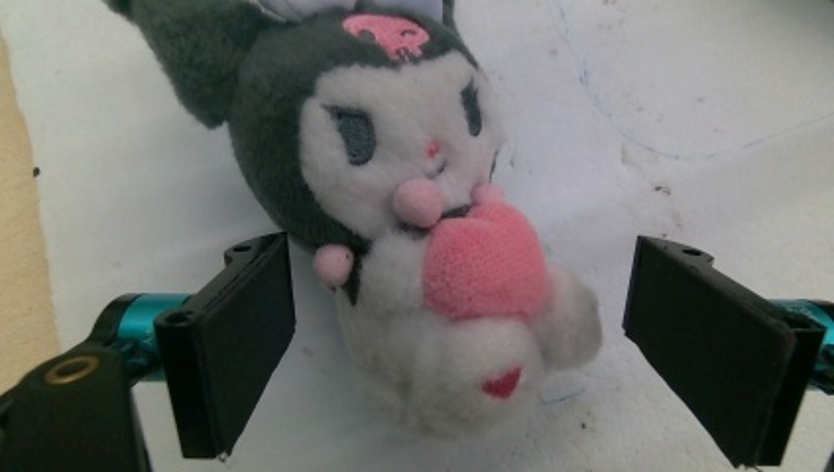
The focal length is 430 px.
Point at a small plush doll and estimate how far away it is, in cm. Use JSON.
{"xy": [343, 83], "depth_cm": 8.1}
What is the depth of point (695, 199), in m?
0.130
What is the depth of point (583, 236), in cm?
13.0
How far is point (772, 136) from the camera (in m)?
0.132
